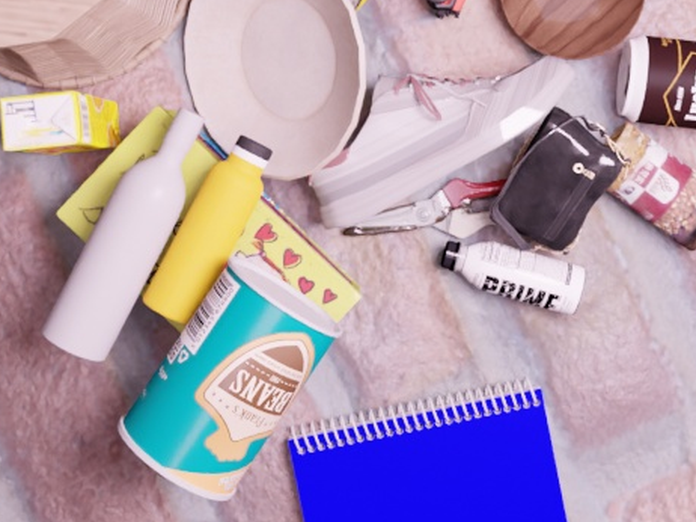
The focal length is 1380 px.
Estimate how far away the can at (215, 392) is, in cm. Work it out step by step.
Endpoints: (293, 286), (164, 479)
Real span ≈ 16.9 cm
Apparent span = √((293 - 164)² + (479 - 286)²) = 232 px
Depth = focal length · real span / apparent span = 1380 · 16.9 / 232 = 100.5 cm
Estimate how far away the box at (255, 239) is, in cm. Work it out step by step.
Endpoints: (133, 126), (340, 318)
Real span ≈ 22.4 cm
Apparent span = √((340 - 133)² + (318 - 126)²) = 282 px
Depth = focal length · real span / apparent span = 1380 · 22.4 / 282 = 109.6 cm
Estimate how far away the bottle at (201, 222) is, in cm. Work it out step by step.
Endpoints: (260, 143), (161, 316)
Real span ≈ 15.0 cm
Apparent span = √((260 - 161)² + (316 - 143)²) = 199 px
Depth = focal length · real span / apparent span = 1380 · 15.0 / 199 = 104.0 cm
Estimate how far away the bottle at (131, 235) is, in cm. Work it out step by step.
Endpoints: (194, 113), (67, 353)
Real span ≈ 20.3 cm
Apparent span = √((194 - 67)² + (353 - 113)²) = 272 px
Depth = focal length · real span / apparent span = 1380 · 20.3 / 272 = 103.0 cm
